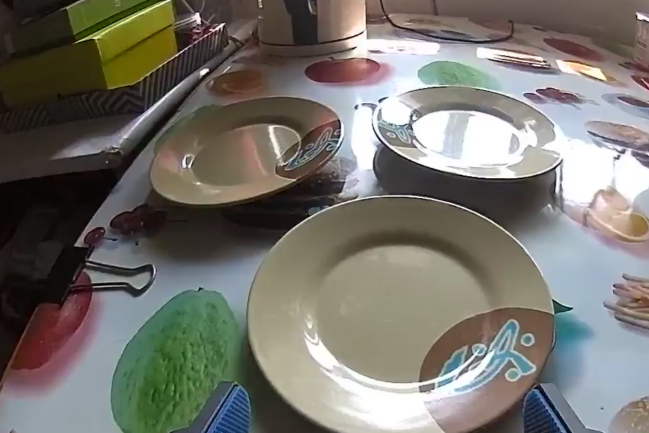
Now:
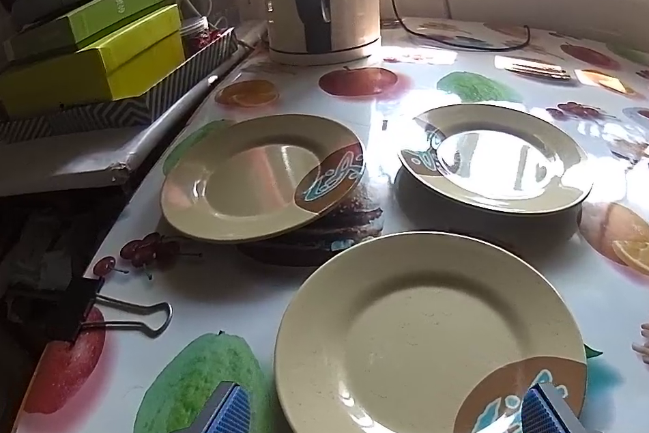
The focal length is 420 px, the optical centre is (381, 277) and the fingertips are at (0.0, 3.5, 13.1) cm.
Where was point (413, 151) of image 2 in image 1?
[388, 125]
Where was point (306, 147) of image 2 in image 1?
[288, 125]
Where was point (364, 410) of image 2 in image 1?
[333, 355]
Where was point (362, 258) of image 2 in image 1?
[335, 219]
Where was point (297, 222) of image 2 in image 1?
[275, 187]
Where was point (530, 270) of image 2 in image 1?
[501, 230]
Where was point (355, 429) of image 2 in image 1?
[323, 373]
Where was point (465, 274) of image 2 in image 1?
[436, 234]
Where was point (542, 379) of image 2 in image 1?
[509, 328]
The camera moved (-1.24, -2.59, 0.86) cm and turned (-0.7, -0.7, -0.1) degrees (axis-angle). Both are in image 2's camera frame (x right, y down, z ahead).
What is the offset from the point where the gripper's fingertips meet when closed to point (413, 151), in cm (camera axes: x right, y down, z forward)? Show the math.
Same point in image 1: (388, 125)
Lens distortion: small
With the camera's turn undone = (388, 125) rotated by (0.7, 0.7, 0.1) degrees = (393, 119)
Shift in y = 119 - 151 = -32 px
Pixels from centre = 119 - 277 = -158 px
Depth = (focal length * move down - pixels from centre * move ahead) / shift = (420 * (-2.59) - (-158) * 0.86) / (-32) = (-1087.8 - (-135.88)) / (-32) = -951.92 / (-32) = 29.7 cm
Right of the camera: about 2.3 cm
Down from the camera: about -9.3 cm
Offset = (right, down, depth) - fingertips = (2.3, -9.3, 29.7) - (0.0, 3.5, 13.1) = (2.3, -12.8, 16.6) cm
Would the fingertips close on that exact spot? no
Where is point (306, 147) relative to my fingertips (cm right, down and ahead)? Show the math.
Same point in image 1: (288, 125)
Lens distortion: too large to triangulate
Depth by eye: about 30.4 cm
Right of the camera: about -5.8 cm
Down from the camera: about -9.9 cm
Offset = (right, down, depth) - fingertips = (-5.8, -9.9, 30.4) - (0.0, 3.5, 13.1) = (-5.8, -13.4, 17.3) cm
Would the fingertips close on that exact spot? no
